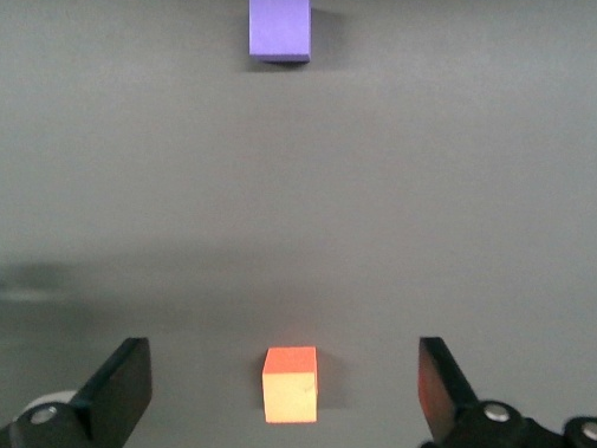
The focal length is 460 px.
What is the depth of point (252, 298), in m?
0.57
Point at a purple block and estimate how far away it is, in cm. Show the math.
Location: (280, 15)
Endpoints: (250, 27), (310, 27)
Apparent size = 310 - 250 = 60 px
Real size ≈ 6.2 cm
Distance = focal length * real size / apparent size = 460 * 6.2 / 60 = 47.5 cm
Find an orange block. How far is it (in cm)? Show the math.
Location: (291, 370)
Endpoints: (290, 348), (290, 422)
Apparent size = 422 - 348 = 74 px
Real size ≈ 8.4 cm
Distance = focal length * real size / apparent size = 460 * 8.4 / 74 = 52.2 cm
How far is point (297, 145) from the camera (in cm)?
53.9
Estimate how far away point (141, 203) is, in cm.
55.8
